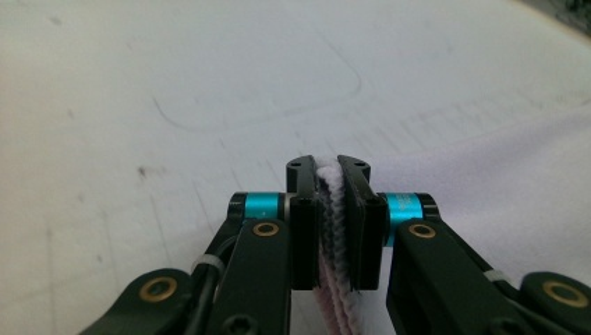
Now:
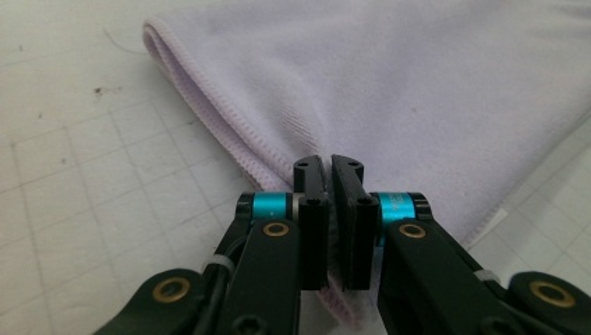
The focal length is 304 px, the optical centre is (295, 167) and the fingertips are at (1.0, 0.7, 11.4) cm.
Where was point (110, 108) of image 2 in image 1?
[153, 193]
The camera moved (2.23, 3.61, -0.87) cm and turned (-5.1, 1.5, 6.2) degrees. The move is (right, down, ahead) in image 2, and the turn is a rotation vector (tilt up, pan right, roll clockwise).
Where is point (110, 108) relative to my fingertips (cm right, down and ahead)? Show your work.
In image 1: (153, 193)
Lens distortion: small
Corrected for the turn = (153, 193) rotated by (5.1, -1.5, -6.2) degrees = (146, 182)
Shift in y = 182 - 108 = 74 px
Pixels from centre = 182 - 167 = 15 px
Depth = (focal length * move down - pixels from centre * move ahead) / shift = (304 * 3.61 - 15 * (-0.87)) / 74 = (1097.44 - (-13.05)) / 74 = 1110.49 / 74 = 15.0 cm
Right of the camera = (x - centre x) * depth / focal length = (110 - 295) * 15.0 / 304 = -9.1 cm
Down from the camera = (y - centre y) * depth / focal length = (108 - 167) * 15.0 / 304 = -2.9 cm
Offset = (right, down, depth) - fingertips = (-9.1, -2.9, 15.0) - (1.0, 0.7, 11.4) = (-10.1, -3.6, 3.6) cm
Between the fingers? no
